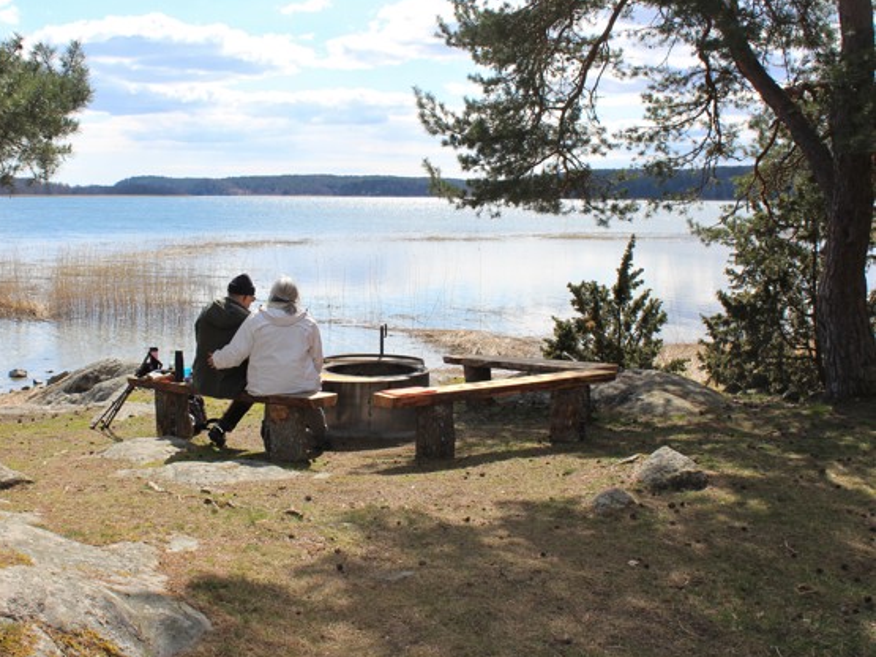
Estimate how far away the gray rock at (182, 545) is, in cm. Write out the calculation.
Endpoints: (165, 544), (199, 544)
Real span ~ 20.1 cm
Span in pixels = 199 - 165 = 34 px
Focal length ~ 970 px
Distance = focal length * real span / span in pixels = 970 * 20.1 / 34 = 573.4 cm
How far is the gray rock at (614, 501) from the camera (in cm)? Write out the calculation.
Endpoints: (590, 508), (635, 499)
Real span ~ 31.8 cm
Span in pixels = sqrt((635 - 590)**2 + (508 - 499)**2) = 46 px
Distance = focal length * real span / span in pixels = 970 * 31.8 / 46 = 670.6 cm
